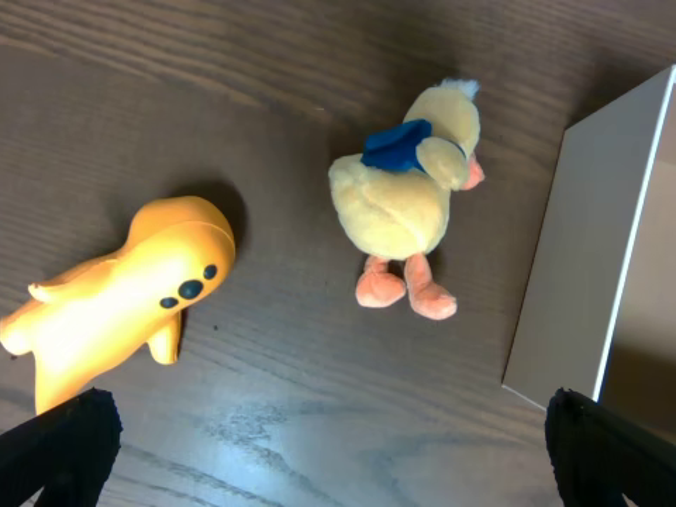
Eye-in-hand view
Q1. Suppose each object is pasted where the other one was. Is the orange toy now to the right or left of the yellow plush duck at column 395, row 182?
A1. Right

Q2. Sweeping your gaze from the left side of the picture, which of the yellow plush duck or the orange toy would you notice later?
A2. The yellow plush duck

